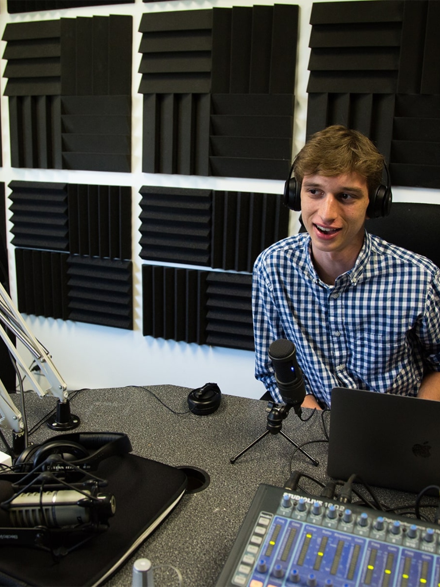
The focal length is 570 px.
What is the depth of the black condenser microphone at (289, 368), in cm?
106.7
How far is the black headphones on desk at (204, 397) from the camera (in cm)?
138.4
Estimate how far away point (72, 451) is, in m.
1.07
